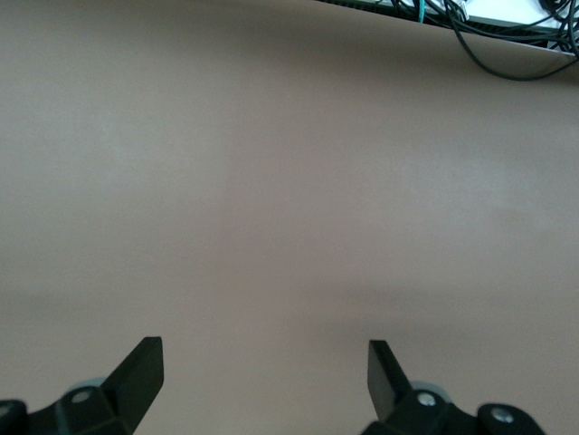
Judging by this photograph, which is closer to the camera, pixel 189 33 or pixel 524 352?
pixel 189 33

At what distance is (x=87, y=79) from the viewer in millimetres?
537

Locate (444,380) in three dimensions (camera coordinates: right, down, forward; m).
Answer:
(0.274, 0.289, 0.623)

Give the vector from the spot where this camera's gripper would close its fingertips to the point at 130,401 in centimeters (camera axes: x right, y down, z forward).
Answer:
(-4.5, 0.3, -4.4)

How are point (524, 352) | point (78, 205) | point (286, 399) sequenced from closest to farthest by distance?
point (78, 205)
point (286, 399)
point (524, 352)

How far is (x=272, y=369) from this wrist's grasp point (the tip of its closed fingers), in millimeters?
468

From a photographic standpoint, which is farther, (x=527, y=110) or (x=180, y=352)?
(x=527, y=110)

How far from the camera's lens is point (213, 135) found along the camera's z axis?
1.841ft

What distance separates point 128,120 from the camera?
0.55 m

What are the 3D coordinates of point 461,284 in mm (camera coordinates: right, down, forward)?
(301, 115, 617)

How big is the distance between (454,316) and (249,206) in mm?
411

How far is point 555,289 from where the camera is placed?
63.6 cm

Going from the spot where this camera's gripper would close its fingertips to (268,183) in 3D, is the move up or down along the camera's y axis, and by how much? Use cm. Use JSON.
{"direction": "up", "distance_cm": 11.7}

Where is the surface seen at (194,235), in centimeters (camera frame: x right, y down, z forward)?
(-15.8, 2.6, 56.5)

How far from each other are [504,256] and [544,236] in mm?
84

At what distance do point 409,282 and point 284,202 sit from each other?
0.845 feet

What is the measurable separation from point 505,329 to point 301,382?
38.1 cm

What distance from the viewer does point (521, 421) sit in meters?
0.09

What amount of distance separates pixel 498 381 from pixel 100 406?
72.8cm

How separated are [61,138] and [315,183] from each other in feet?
1.32

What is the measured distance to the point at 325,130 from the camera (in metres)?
0.58

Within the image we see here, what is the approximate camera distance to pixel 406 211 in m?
0.60

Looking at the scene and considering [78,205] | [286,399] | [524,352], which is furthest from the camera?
[524,352]

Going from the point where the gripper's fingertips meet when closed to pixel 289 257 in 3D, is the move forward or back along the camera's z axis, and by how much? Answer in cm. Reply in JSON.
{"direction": "forward", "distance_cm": 41.9}

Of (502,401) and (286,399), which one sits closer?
(286,399)

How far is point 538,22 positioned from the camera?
0.60 meters

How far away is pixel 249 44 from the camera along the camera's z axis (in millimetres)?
560
